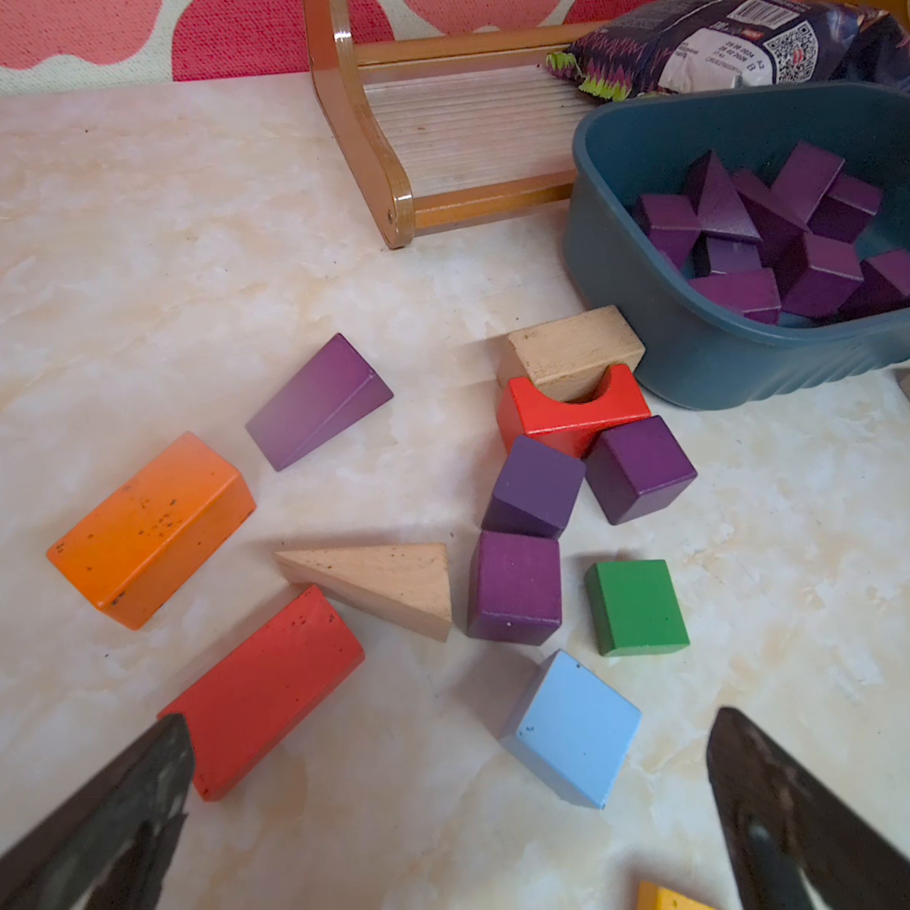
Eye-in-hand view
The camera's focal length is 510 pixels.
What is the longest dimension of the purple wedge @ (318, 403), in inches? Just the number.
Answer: 2.3
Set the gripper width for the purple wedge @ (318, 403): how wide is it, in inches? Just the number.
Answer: 1.2
